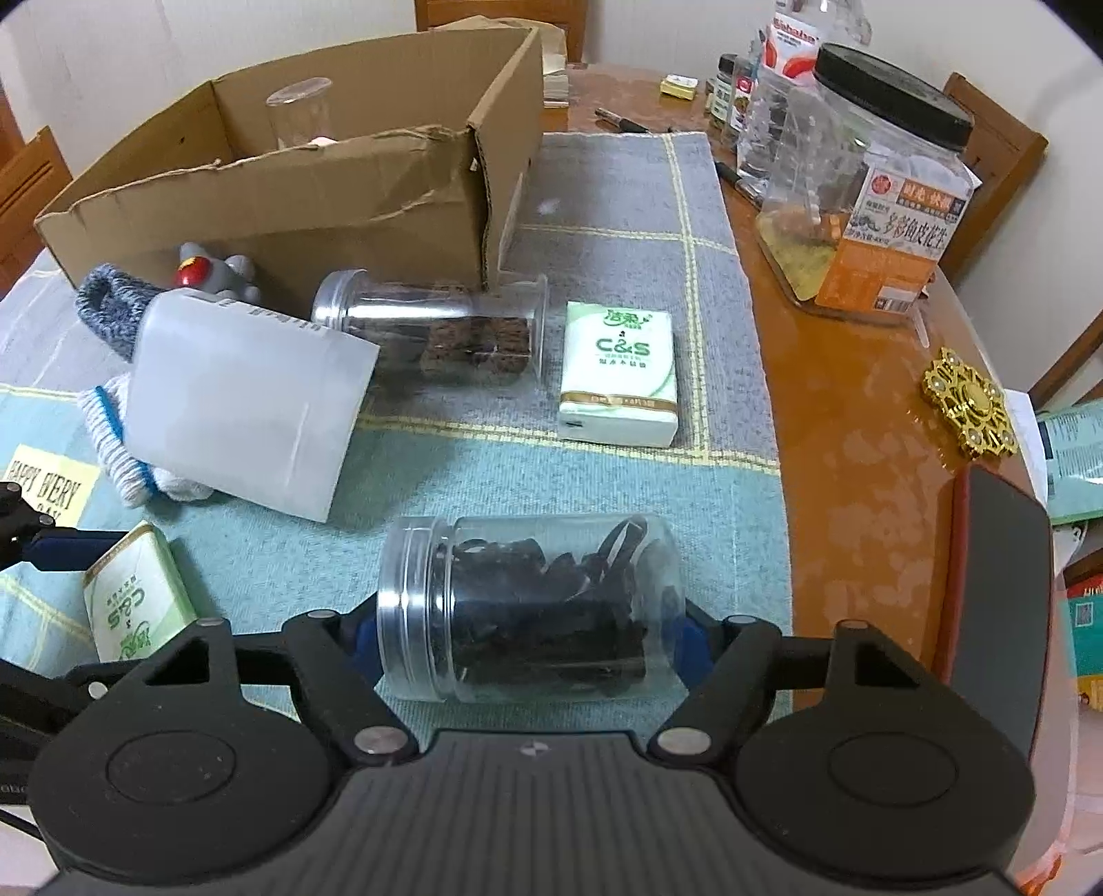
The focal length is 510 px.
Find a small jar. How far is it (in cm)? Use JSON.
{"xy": [491, 608], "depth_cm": 11.0}
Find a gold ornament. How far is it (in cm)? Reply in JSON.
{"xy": [970, 402], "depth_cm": 20.5}
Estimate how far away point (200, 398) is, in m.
0.136
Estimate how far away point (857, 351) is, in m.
0.236
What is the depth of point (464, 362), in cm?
19.4
